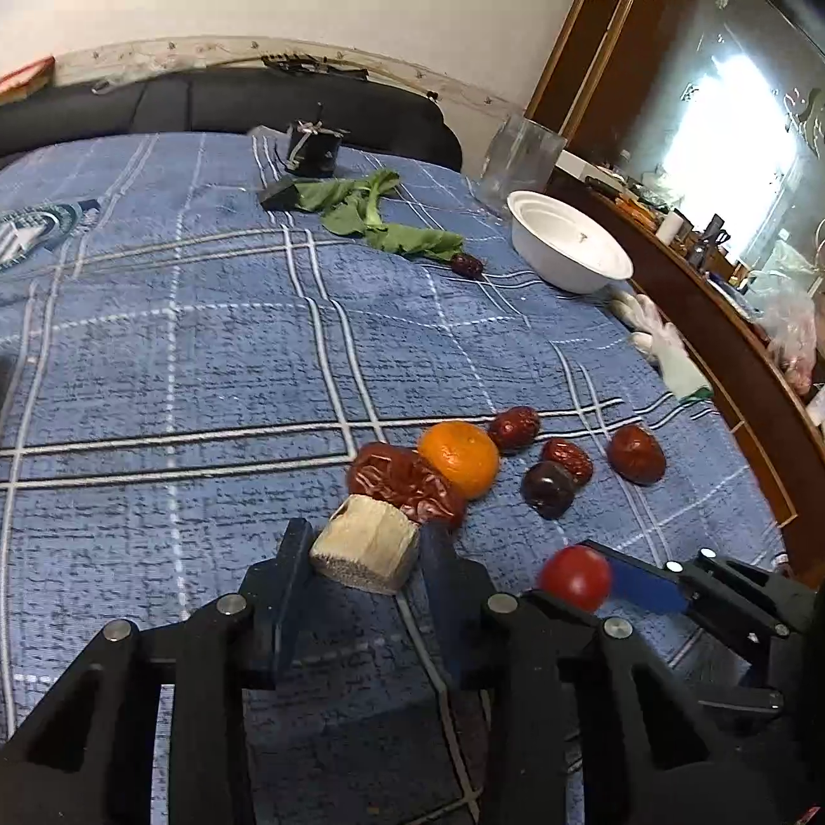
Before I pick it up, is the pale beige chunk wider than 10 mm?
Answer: yep
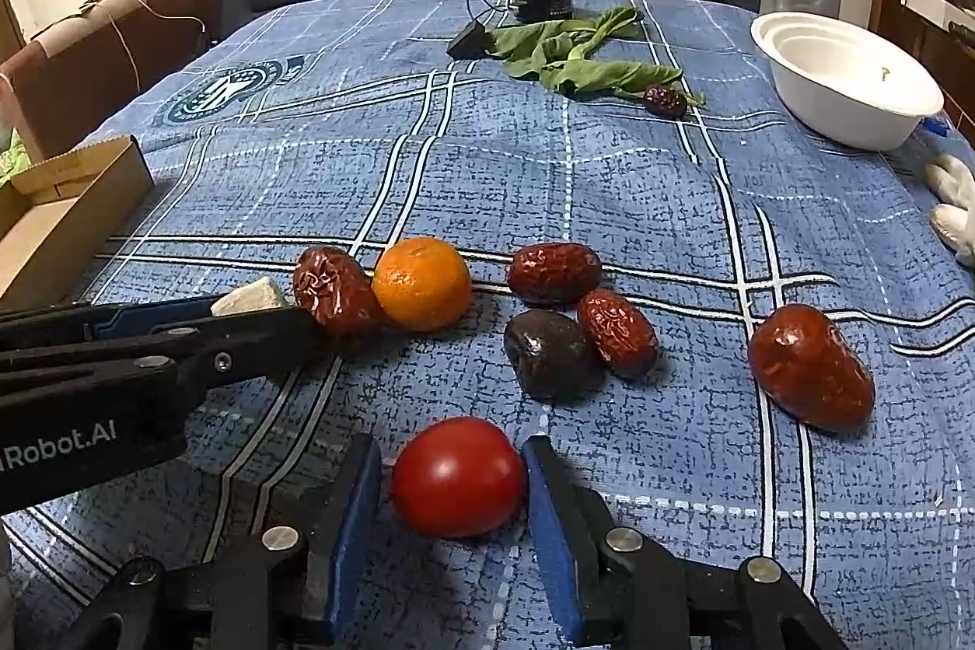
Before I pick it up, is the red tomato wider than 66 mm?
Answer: nope
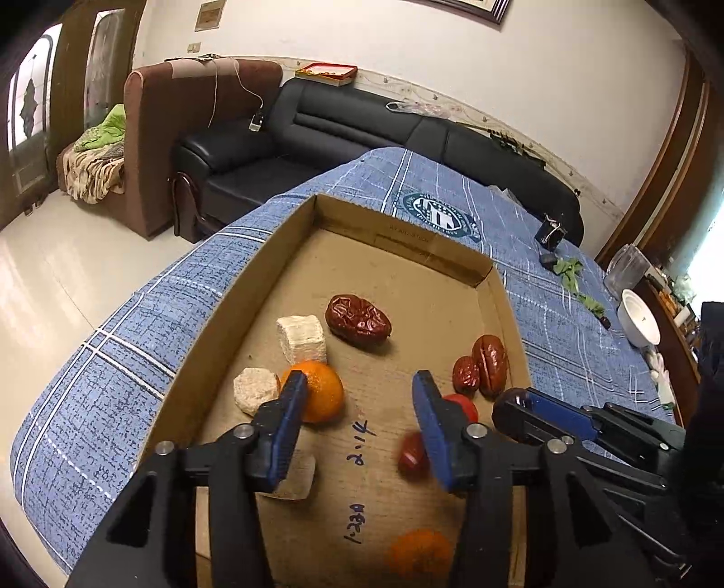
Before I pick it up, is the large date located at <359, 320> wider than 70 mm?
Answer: nope
